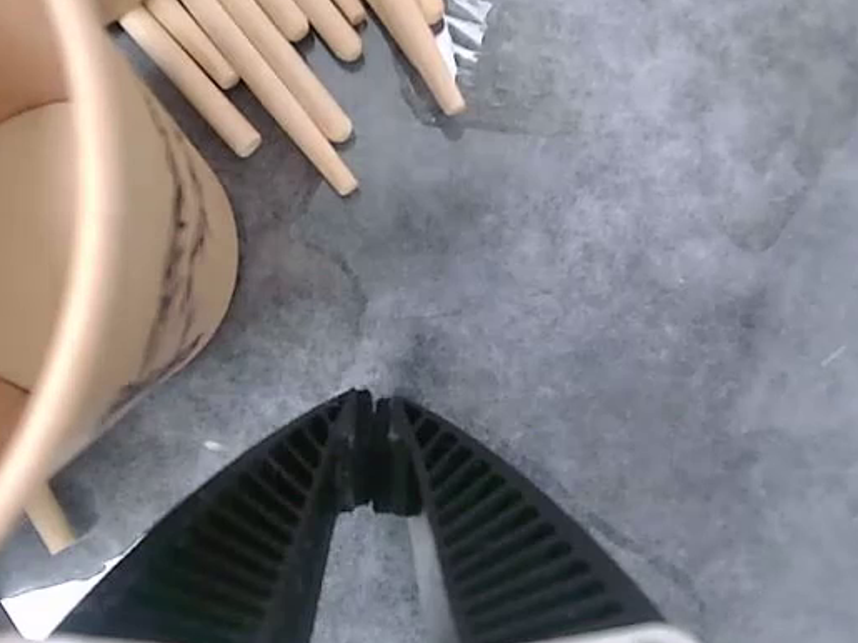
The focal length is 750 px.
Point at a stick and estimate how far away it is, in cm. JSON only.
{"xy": [164, 50], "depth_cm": 15.1}
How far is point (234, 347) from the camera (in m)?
0.145
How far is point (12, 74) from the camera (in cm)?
13.1
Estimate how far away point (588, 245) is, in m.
0.148
